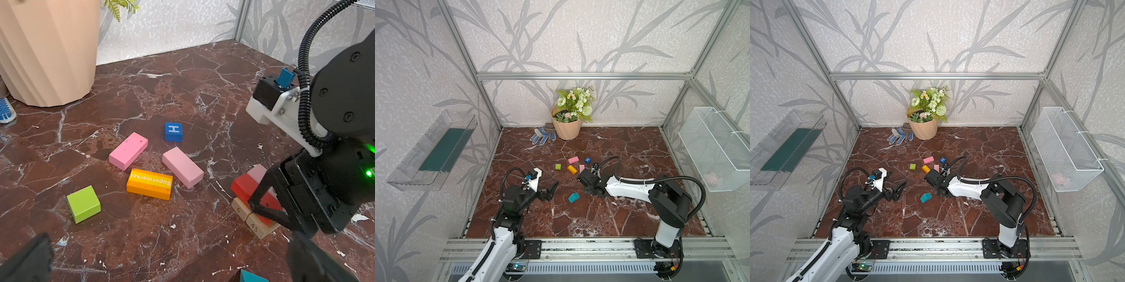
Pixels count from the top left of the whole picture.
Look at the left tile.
finger-to-tower located at (244,185) gap (centimeters)	25
finger-to-orange block located at (149,184) gap (centimeters)	23
